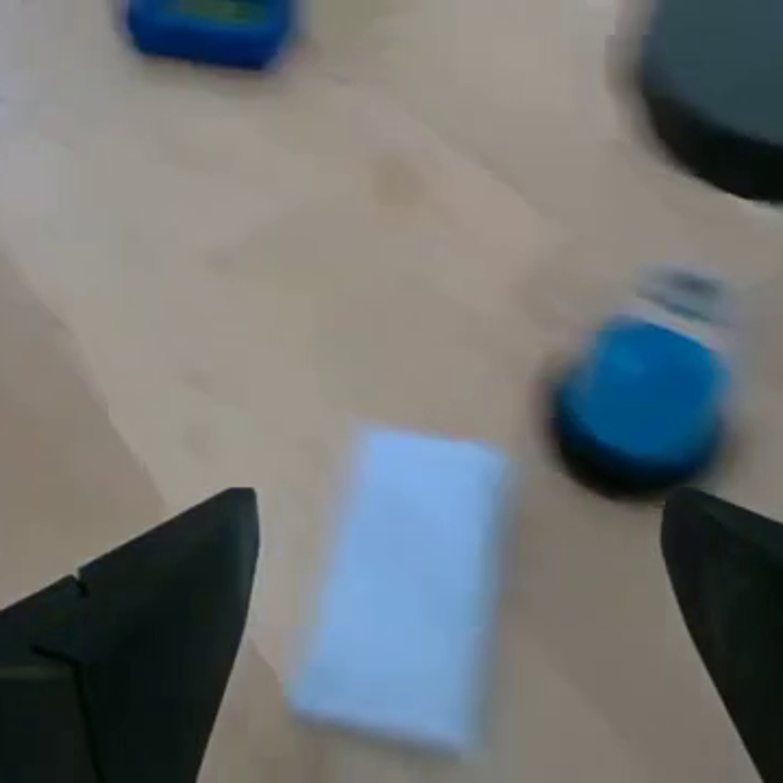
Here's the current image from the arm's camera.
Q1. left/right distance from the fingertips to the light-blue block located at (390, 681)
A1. 1.1 cm to the left.

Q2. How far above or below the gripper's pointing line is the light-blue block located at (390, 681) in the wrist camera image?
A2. 4.0 cm down.

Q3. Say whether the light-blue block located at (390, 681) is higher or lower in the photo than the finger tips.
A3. Lower.

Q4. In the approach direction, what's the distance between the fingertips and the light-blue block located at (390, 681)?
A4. 0.8 cm.

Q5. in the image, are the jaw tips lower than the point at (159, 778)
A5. No.

